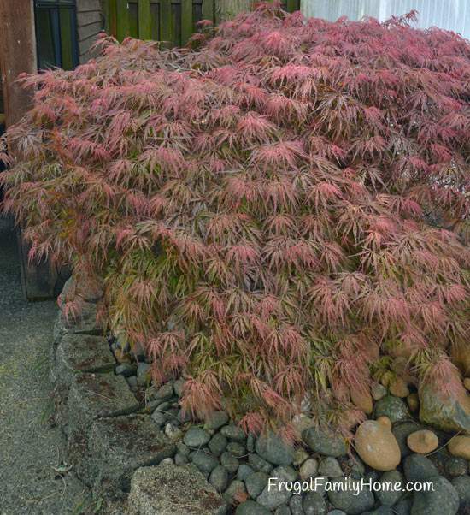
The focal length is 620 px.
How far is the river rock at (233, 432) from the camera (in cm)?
270.5
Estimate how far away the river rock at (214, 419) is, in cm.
275.0
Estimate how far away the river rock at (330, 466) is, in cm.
256.2
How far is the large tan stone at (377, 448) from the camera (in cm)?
256.8
